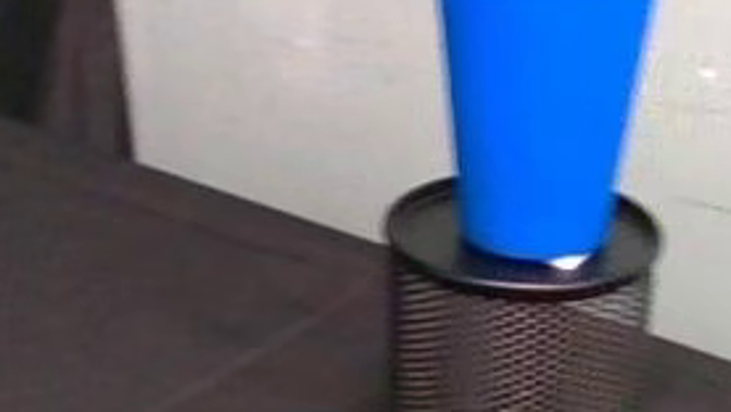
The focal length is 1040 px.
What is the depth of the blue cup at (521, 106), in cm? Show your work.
Physical size ≈ 4.9 cm
Opposite edges: (452, 106), (629, 106)
Size in the image = 629 − 452 = 177 px
Depth = focal length × physical size / size in the image = 1040 × 4.9 / 177 = 28.8 cm
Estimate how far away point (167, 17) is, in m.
1.06
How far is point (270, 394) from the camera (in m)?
0.41
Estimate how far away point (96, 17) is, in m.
1.10
